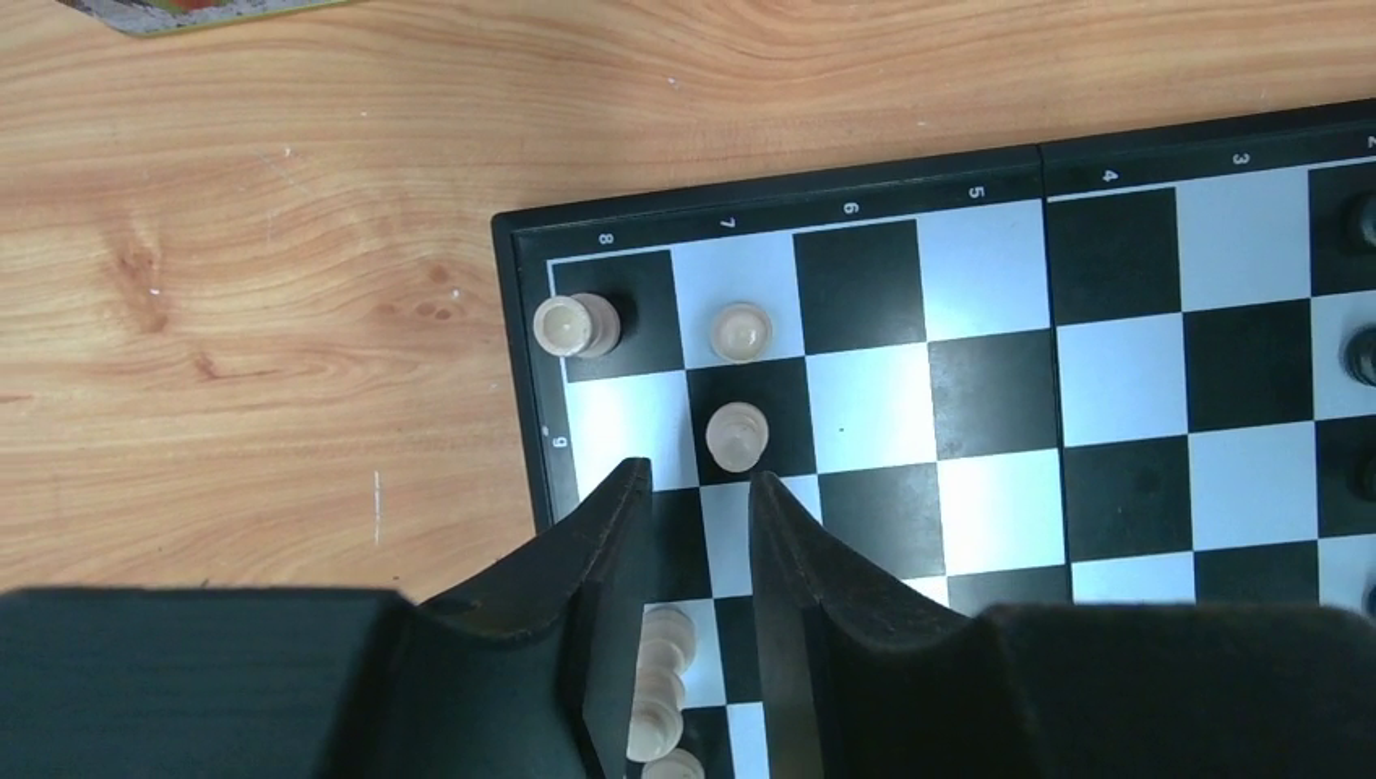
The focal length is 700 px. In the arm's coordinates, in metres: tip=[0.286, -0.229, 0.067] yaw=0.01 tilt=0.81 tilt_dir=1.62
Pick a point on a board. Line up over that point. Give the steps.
Board: pixel (1058, 396)
Going straight down, the gripper lands at: (704, 456)
Offset right in the picture ≈ 0.092 m
Offset up in the picture ≈ 0.018 m
Picture right, in the arm's axes = (cos(yaw), sin(yaw)) = (cos(0.01), sin(0.01)) = (1.000, 0.010)
Picture up, in the arm's axes = (-sin(yaw), cos(yaw)) = (-0.010, 1.000)
Move = offset right × picture right + offset up × picture up = 0.092 × (1.000, 0.010) + 0.018 × (-0.010, 1.000) = (0.092, 0.019) m
Goal = tip + move = (0.286, -0.229) + (0.092, 0.019) = (0.378, -0.210) m
Length of the move = √(0.092² + 0.019²) = 0.094 m
Already lined up (within 0.02 m)? 0.094 ≥ 0.02, so no
